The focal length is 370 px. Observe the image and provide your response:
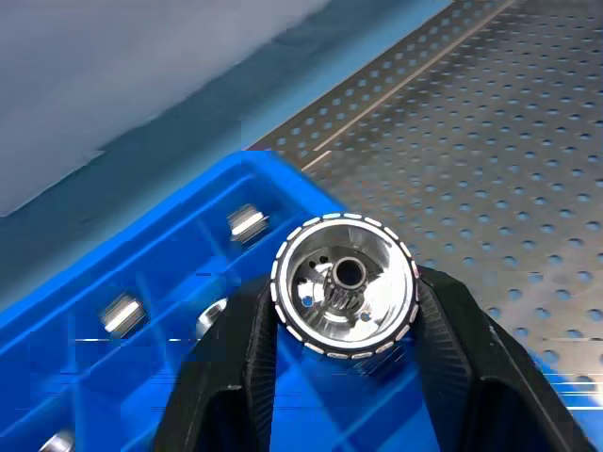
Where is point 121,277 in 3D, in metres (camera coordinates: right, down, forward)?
(-0.112, 0.030, 0.229)

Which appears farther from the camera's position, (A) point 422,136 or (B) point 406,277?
(A) point 422,136

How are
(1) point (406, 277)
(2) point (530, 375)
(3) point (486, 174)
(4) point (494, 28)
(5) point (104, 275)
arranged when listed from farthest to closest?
(4) point (494, 28) > (3) point (486, 174) > (5) point (104, 275) > (1) point (406, 277) > (2) point (530, 375)

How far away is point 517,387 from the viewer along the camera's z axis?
6.2 cm

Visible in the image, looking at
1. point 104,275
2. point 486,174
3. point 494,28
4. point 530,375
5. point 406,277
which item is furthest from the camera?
point 494,28

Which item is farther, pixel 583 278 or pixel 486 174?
pixel 486 174

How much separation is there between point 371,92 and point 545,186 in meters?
0.213

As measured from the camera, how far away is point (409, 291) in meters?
0.086

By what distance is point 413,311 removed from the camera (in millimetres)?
84

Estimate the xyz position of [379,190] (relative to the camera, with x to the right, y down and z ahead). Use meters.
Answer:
(0.069, -0.034, 0.331)

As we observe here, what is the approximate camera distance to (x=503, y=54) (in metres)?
0.384

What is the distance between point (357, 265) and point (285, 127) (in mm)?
350

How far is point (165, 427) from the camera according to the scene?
0.059 meters

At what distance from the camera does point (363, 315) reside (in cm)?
9.1

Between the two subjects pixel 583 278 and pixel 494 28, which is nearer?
pixel 583 278

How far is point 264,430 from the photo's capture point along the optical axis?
2.86 inches

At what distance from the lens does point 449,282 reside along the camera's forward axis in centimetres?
8.5

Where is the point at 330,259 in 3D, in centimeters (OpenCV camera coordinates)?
(0.8, 0.8, 9.9)

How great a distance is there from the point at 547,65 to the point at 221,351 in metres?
0.421

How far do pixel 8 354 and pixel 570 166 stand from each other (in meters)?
0.400

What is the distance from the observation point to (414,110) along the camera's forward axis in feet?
1.247

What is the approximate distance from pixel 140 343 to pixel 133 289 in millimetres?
41
